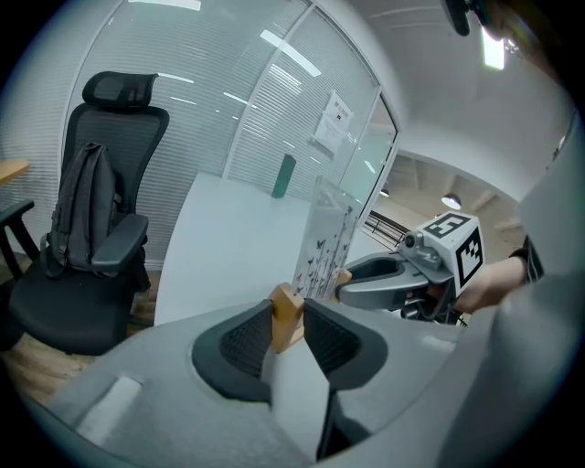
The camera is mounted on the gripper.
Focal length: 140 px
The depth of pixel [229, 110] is 23.6 inches.
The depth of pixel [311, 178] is 45.3 inches.
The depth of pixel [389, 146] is 66.4 inches.
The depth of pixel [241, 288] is 6.4 inches.
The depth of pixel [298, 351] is 4.8 inches.
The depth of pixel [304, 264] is 4.3 inches.
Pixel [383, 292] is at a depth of 4.8 inches.
